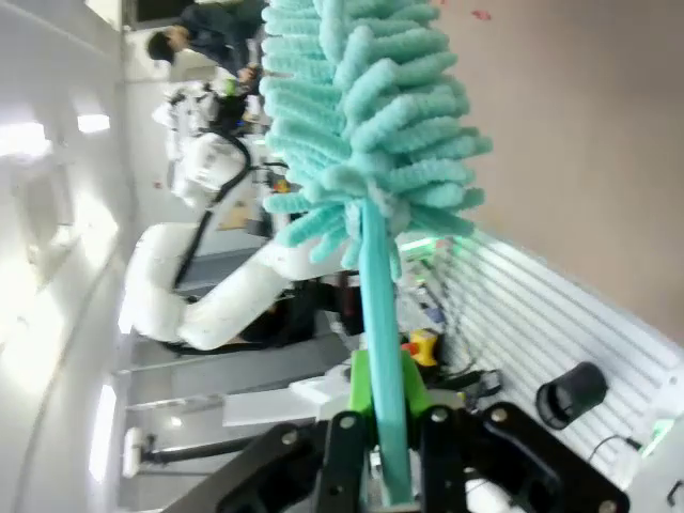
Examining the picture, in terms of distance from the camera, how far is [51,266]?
2.331 m

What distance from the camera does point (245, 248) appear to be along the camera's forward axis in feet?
17.530

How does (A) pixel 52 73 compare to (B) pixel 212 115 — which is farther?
(A) pixel 52 73

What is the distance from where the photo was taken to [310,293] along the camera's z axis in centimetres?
274.1

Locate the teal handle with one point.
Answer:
(383, 353)

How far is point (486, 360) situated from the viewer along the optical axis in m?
0.777

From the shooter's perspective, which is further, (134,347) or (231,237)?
(231,237)

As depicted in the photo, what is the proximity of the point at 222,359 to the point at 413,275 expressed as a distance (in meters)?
3.315

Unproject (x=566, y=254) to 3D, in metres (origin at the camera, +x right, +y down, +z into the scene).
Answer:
(0.269, -0.013, 0.393)

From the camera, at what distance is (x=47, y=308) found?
2175 mm

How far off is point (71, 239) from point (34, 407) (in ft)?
5.060

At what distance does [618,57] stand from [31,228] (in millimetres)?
2937

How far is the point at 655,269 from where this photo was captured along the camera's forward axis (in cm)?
28.0

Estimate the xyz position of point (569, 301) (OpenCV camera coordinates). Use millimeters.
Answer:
(375, 57, 540)

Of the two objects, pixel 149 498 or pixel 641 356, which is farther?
pixel 149 498

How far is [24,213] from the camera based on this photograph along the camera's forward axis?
6.417ft

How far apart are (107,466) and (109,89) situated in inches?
163.71

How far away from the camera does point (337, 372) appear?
3.694 feet
